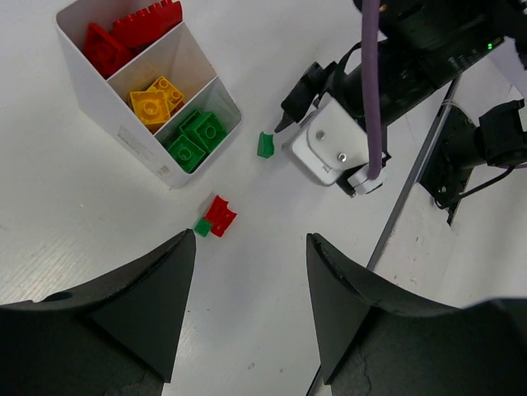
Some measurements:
The position of the green lego located at (187,154), relative to the white container tray located at (176,58) in the camera's left/right, up/down and forward/back directions, is 0.4 inches to the right, 3.9 inches down and 0.2 inches forward.
Considering only the image's vertical axis, the way the green brick located at (203,227) lies from the green lego located at (187,154) is down.
